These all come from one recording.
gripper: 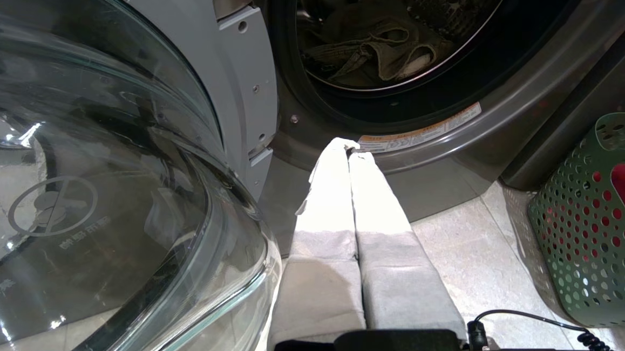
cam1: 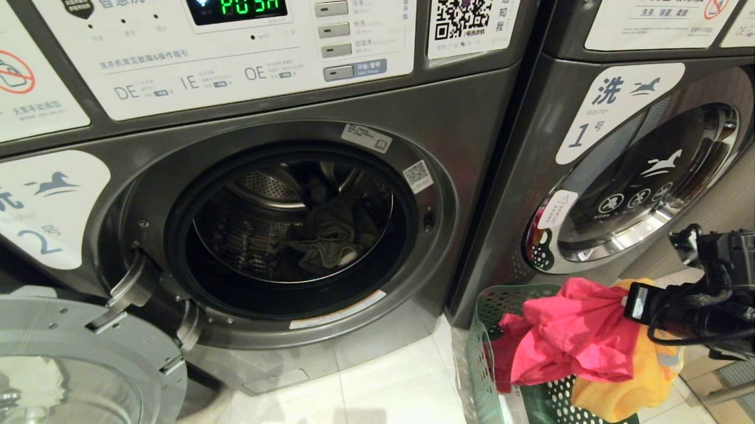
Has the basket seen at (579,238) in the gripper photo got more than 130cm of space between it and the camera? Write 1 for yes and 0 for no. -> 0
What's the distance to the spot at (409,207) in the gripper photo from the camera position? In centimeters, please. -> 78.4
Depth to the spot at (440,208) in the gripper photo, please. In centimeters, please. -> 85.9
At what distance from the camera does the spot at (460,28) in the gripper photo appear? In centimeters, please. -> 65.6
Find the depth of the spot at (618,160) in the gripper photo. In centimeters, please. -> 60.8
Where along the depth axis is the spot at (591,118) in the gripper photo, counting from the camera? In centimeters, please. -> 70.7
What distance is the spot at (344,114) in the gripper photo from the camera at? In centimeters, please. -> 52.6
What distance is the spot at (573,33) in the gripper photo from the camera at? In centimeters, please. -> 53.6
